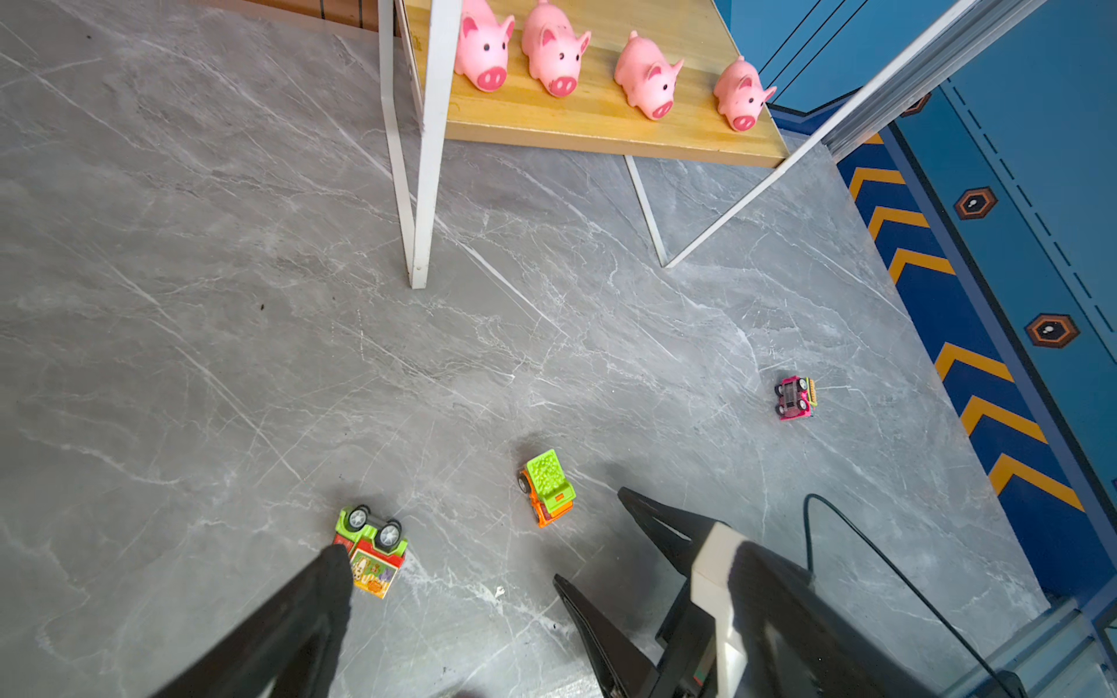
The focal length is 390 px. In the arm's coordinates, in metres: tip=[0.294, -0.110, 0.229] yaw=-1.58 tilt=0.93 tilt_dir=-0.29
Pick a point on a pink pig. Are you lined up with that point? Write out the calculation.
Pink pig: at (646, 74)
Going straight down, the gripper lands at: (433, 542)
Error right in the image ≈ 0.082 m
Error up in the image ≈ 0.251 m
Image right, in the arm's axes = (cos(yaw), sin(yaw)) = (cos(-1.58), sin(-1.58)) = (-0.009, -1.000)
Image up, in the arm's axes = (-sin(yaw), cos(yaw)) = (1.000, -0.009)
Move = error right × image right + error up × image up = 0.082 × (-0.009, -1.000) + 0.251 × (1.000, -0.009) = (0.250, -0.084) m
New position = tip + move = (0.294, -0.110) + (0.250, -0.084) = (0.544, -0.194) m
Length of the move = √(0.250² + (-0.084)²) = 0.264 m
Lined up (within 0.02 m)? 0.264 ≥ 0.02, so no
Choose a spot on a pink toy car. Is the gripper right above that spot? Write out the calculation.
Pink toy car: at (797, 405)
Going straight down, the gripper lands at: (433, 542)
Error right in the image ≈ 0.369 m
Error up in the image ≈ 0.119 m
Image right, in the arm's axes = (cos(yaw), sin(yaw)) = (cos(-1.58), sin(-1.58)) = (-0.009, -1.000)
Image up, in the arm's axes = (-sin(yaw), cos(yaw)) = (1.000, -0.009)
Move = error right × image right + error up × image up = 0.369 × (-0.009, -1.000) + 0.119 × (1.000, -0.009) = (0.116, -0.370) m
New position = tip + move = (0.294, -0.110) + (0.116, -0.370) = (0.410, -0.480) m
Length of the move = √(0.116² + (-0.370)²) = 0.388 m
Lined up (within 0.02 m)? 0.388 ≥ 0.02, so no
